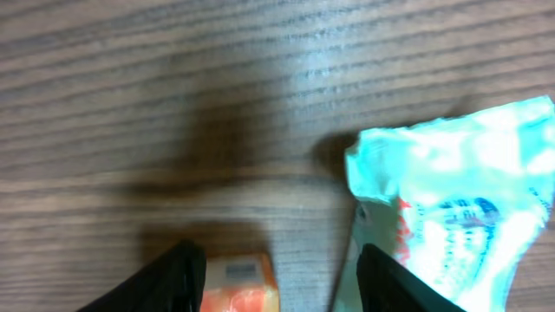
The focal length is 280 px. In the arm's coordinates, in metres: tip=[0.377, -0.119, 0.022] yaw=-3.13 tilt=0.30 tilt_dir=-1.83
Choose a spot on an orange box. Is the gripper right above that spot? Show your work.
Orange box: pixel (238, 282)
Going straight down, the gripper lands at: (270, 224)
Error right in the image ≈ -0.013 m
Error up in the image ≈ -0.015 m
Image right, in the arm's axes = (cos(yaw), sin(yaw)) = (cos(-3.13), sin(-3.13)) = (-1.000, -0.012)
Image up, in the arm's axes = (-sin(yaw), cos(yaw)) = (0.012, -1.000)
Move = error right · image right + error up · image up = -0.013 · (-1.000, -0.012) + (-0.015) · (0.012, -1.000) = (0.013, 0.015) m
Goal = tip + move = (0.377, -0.119) + (0.013, 0.015) = (0.390, -0.104) m
Distance to move = √(0.013² + 0.015²) = 0.01985 m
Lined up (within 0.02 m)? 0.01985 < 0.02, so yes
